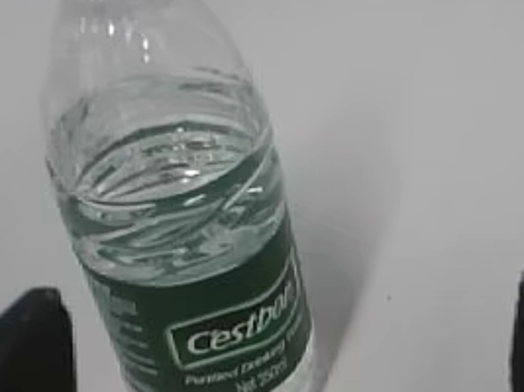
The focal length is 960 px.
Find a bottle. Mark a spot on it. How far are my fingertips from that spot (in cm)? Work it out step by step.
Where the fingertips would meet: at (291, 336), depth ≈ 12.1 cm
Bottle: at (173, 192), depth ≈ 23.8 cm
Ahead = object depth - fingertip depth = 23.8 - 12.1 = 11.7 cm
Right of the fingertips ≈ -3.0 cm
Down from the fingertips ≈ -1.1 cm
Distance = sqrt(ahead^2 + right^2 + down^2) = sqrt(11.7^2 + (-3.0)^2 + (-1.1)^2) = 12.1 cm
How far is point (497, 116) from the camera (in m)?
0.42
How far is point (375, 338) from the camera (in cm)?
32.7
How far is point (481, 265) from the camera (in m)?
0.35
